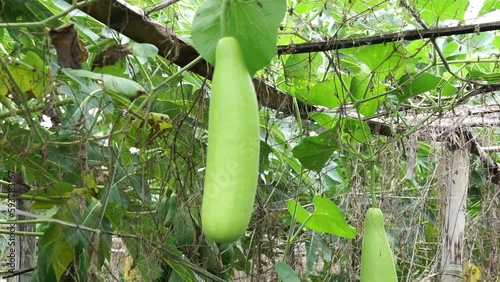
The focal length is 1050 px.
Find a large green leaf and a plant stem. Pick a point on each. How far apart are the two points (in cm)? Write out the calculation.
Large green leaf: at (112, 84), depth ≈ 217.8 cm
Plant stem: at (373, 186), depth ≈ 260.2 cm
Difference in the image plane ≈ 63.7 cm
Depth difference = 260.2 - 217.8 = 42.4 cm
Total distance = √(difference in the image plane² + depth difference²) = √(63.7² + 42.4²) = 76.5 cm
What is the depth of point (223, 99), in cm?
161.6
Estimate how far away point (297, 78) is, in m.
2.851
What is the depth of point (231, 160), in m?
1.575
